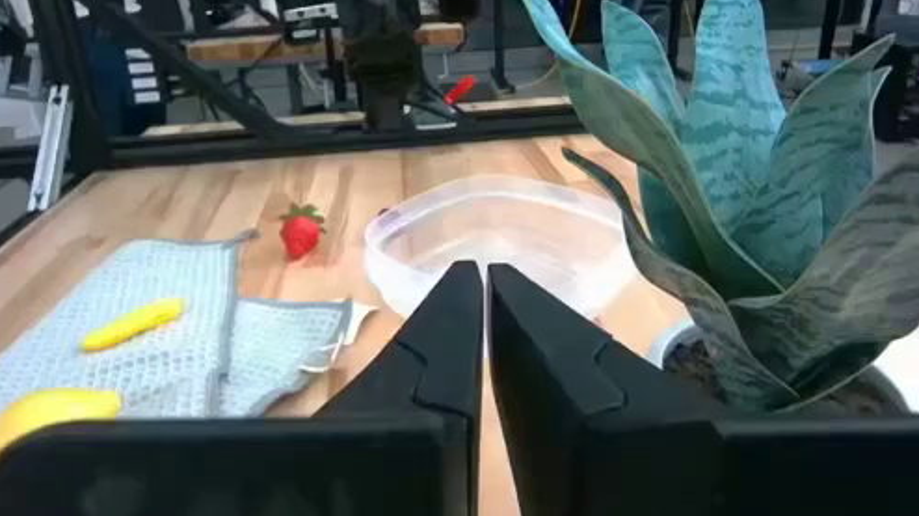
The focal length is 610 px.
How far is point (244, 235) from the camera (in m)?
0.541
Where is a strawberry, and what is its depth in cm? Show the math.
Position in the image: (304, 230)
Opposite edges: (302, 205), (302, 256)
Apparent size = 256 - 205 = 51 px
Physical size ≈ 4.2 cm
Depth = focal length × physical size / apparent size = 610 × 4.2 / 51 = 50.2 cm
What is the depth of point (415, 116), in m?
0.775
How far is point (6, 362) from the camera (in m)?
0.377
